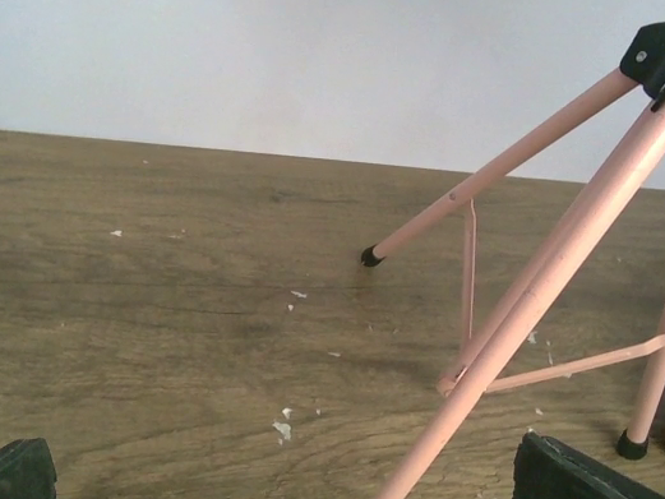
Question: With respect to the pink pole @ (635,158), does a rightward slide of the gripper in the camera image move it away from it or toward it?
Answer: toward it

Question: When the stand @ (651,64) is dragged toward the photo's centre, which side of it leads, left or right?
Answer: left

